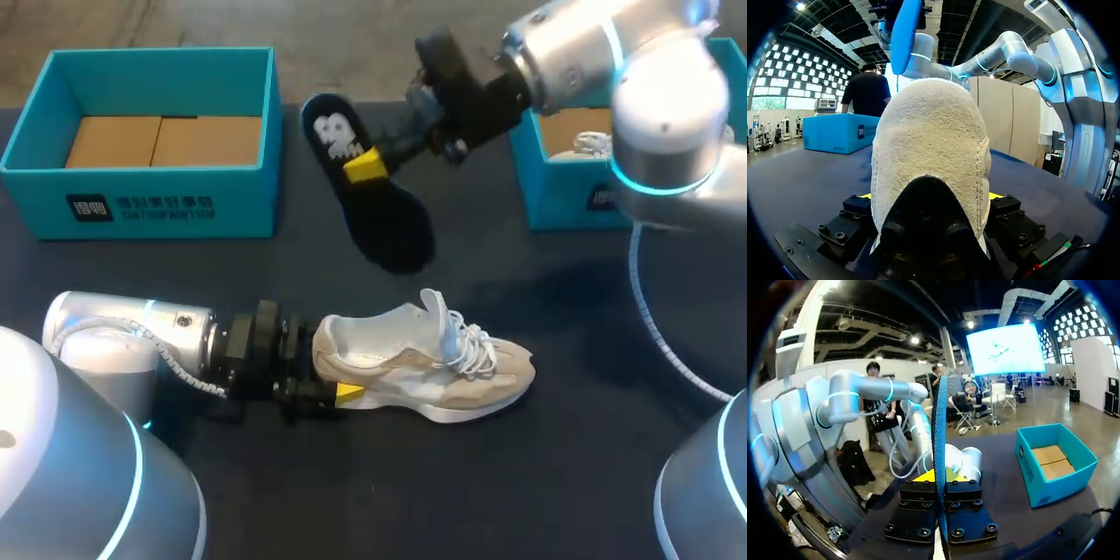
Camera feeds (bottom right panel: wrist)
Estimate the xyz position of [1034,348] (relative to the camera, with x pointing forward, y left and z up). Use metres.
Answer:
(0.915, -1.072, 0.876)

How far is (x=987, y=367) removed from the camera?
1.45 m

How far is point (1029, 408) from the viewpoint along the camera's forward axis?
10.547 feet

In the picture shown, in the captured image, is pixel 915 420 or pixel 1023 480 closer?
pixel 1023 480

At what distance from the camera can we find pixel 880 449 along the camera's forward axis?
266.8 cm

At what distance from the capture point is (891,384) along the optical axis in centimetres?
47.4

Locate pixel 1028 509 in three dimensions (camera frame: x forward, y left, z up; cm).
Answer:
(26.3, -29.8, -29.6)

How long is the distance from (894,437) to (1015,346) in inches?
79.37

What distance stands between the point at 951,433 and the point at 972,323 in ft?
17.48

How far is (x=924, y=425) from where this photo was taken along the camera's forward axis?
55.8cm

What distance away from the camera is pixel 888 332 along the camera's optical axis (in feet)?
11.38

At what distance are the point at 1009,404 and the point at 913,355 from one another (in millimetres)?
4904

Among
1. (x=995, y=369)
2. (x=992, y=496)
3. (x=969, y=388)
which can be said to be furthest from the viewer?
(x=969, y=388)

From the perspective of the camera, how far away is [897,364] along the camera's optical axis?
3915 mm

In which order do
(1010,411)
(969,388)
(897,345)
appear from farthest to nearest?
(897,345)
(1010,411)
(969,388)

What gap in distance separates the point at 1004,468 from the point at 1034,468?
20.7 centimetres

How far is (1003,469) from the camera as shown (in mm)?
493

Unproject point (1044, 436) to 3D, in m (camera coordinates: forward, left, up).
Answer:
(0.496, -0.563, -0.072)

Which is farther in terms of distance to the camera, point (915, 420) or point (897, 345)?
point (897, 345)

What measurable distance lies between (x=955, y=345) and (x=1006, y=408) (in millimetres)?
4355

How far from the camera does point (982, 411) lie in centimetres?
338.0

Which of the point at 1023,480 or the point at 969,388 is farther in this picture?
the point at 969,388

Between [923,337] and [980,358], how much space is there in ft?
15.84
